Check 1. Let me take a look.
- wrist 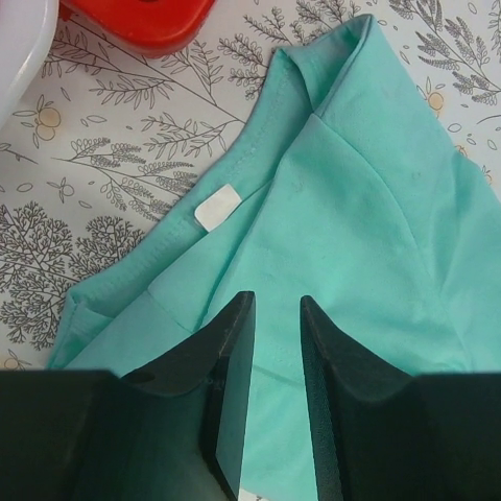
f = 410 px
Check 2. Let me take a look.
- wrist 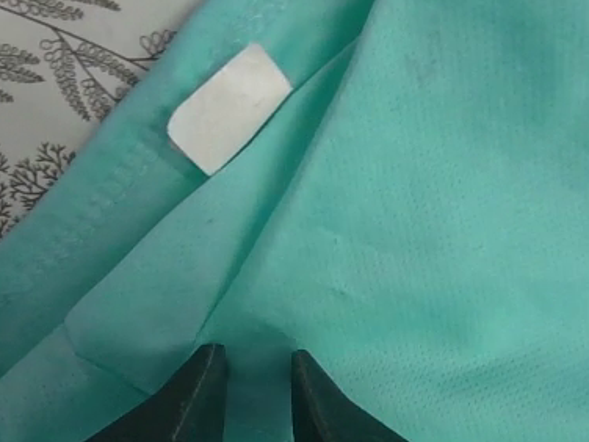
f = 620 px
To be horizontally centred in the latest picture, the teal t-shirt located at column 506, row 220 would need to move left.
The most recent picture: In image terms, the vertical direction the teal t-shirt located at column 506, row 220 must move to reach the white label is up.
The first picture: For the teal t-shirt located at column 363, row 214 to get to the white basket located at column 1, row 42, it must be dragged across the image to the left.
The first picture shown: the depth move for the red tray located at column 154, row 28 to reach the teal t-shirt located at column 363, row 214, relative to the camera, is farther
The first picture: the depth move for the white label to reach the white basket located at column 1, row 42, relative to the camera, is closer
